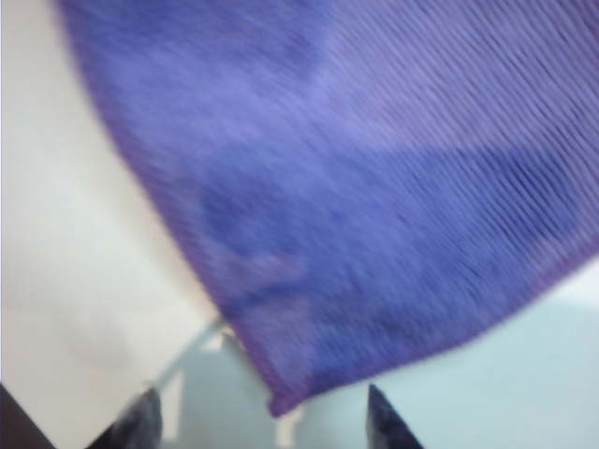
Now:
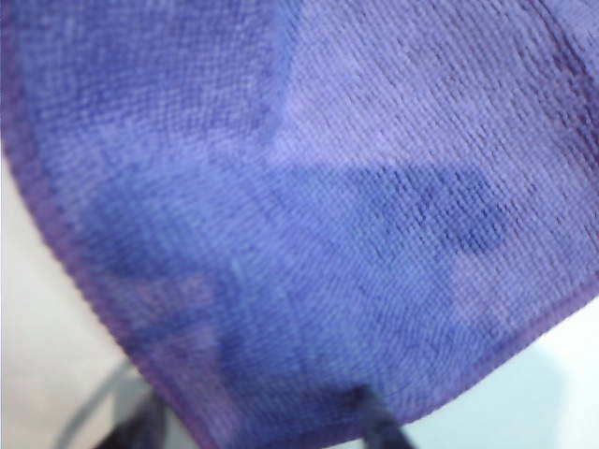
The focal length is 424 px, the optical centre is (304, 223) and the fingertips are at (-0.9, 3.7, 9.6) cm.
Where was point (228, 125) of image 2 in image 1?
[273, 59]
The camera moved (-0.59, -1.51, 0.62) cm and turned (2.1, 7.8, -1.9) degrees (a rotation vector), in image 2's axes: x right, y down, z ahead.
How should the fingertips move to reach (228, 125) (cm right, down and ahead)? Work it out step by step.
In image 1: (273, 59)
Lens distortion: small
With the camera's turn undone = (273, 59) rotated by (-2.1, -7.8, 1.9) degrees = (220, 72)
Parallax in y = 72 − 125 = -53 px
Pixels from centre = 72 − 223 = -151 px
Depth = (focal length × move down − pixels from centre × move ahead) ÷ parallax = (424 × (-1.51) − (-151) × 0.62) ÷ (-53) = (-640.24 − (-93.62)) ÷ (-53) = -546.62 ÷ (-53) = 10.3 cm
Right of the camera = (x − centre x) × depth ÷ focal length = (228 − 304) × 10.3 ÷ 424 = -1.8 cm
Down from the camera = (y − centre y) × depth ÷ focal length = (125 − 223) × 10.3 ÷ 424 = -2.4 cm
From the fingertips = (right, down, depth) − fingertips = (-1.8, -2.4, 10.3) − (-0.9, 3.7, 9.6) = (-0.9, -6.1, 0.7) cm
Between the fingers? no
